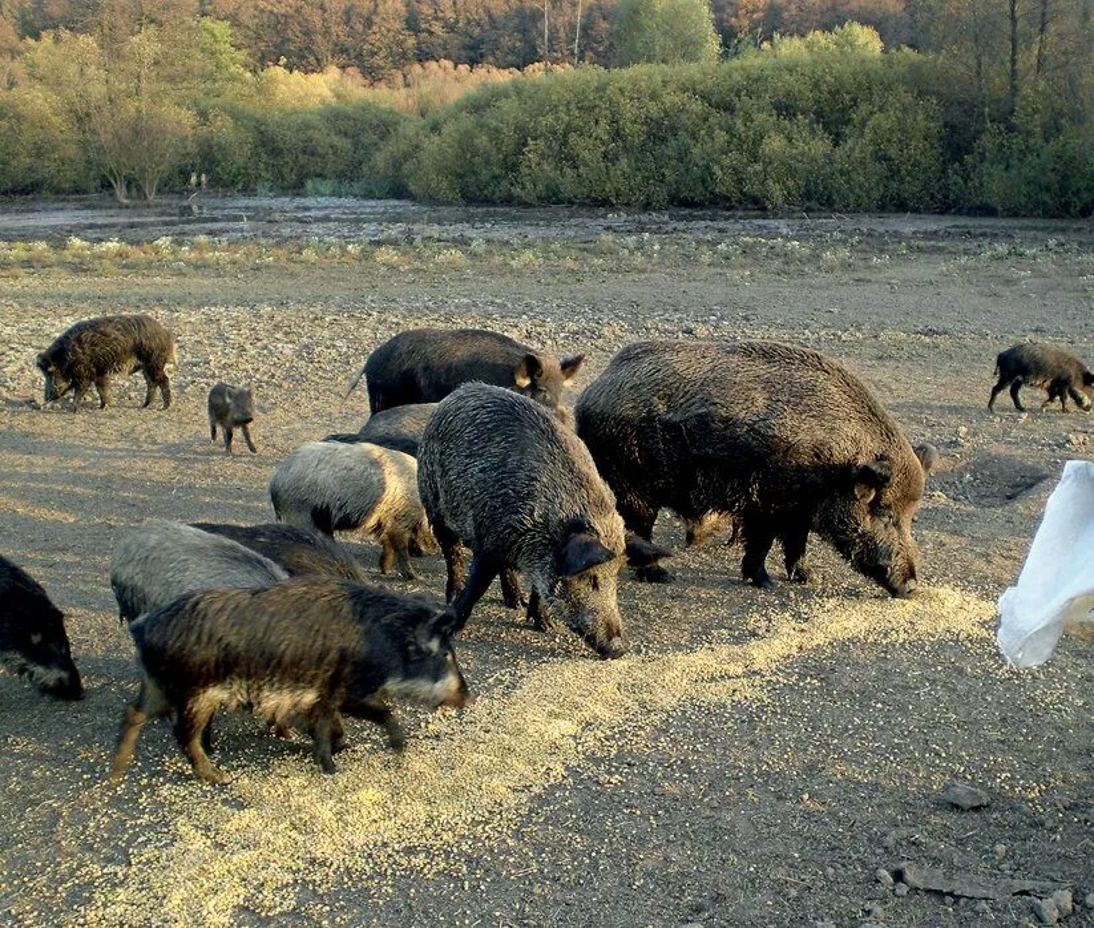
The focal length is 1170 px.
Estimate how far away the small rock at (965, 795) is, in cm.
449.2
